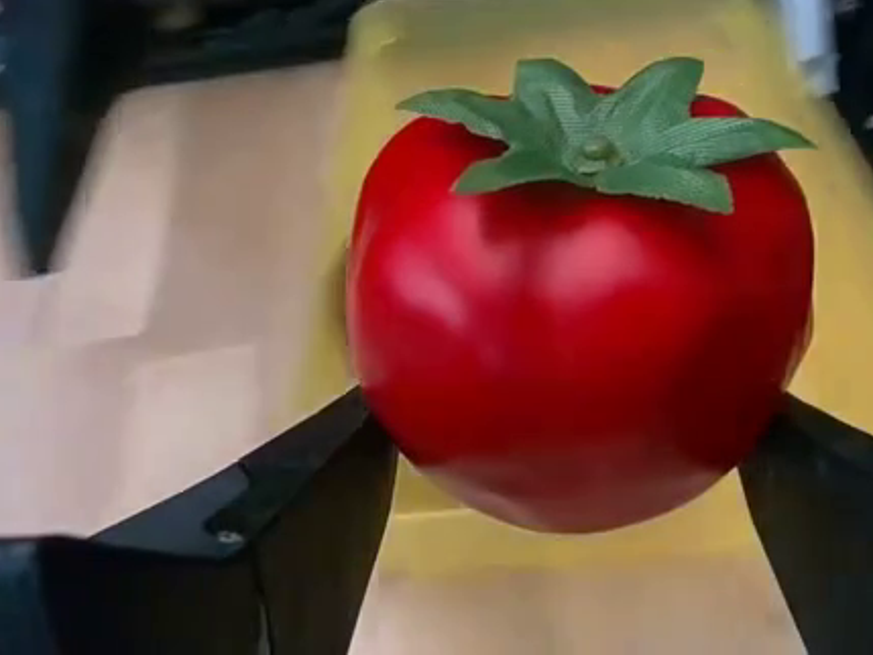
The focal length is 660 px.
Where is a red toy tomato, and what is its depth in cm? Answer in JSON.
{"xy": [578, 285], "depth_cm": 7.1}
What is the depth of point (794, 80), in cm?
27.0
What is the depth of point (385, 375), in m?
0.082
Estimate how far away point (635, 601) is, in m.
0.201
